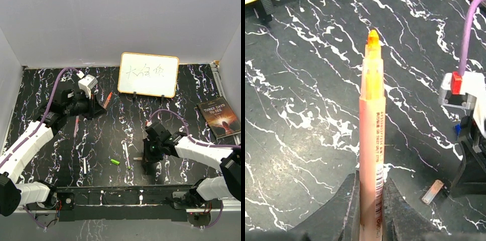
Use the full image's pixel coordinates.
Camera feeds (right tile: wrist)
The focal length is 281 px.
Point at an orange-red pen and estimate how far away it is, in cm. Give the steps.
Pixel: (372, 137)
Edges: (359, 139), (384, 139)
Size in the image = 384 - 359 = 25 px
Physical size ~ 1.0 cm
Depth = focal length * physical size / size in the image = 281 * 1.0 / 25 = 11.2 cm
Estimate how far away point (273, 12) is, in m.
0.362
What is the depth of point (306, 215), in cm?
34.3
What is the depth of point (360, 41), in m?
0.432
